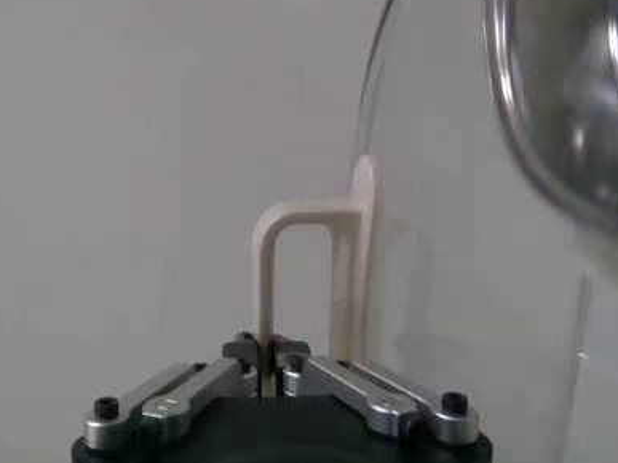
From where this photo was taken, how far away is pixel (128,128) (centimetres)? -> ~52.8 cm.
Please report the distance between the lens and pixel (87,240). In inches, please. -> ~21.6 in.
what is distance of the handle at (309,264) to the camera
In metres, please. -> ~0.576 m.
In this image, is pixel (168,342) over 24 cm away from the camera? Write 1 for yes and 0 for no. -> 1
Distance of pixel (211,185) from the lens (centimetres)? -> ~55.0 cm.
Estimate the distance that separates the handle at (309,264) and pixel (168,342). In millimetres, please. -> ~182 mm.
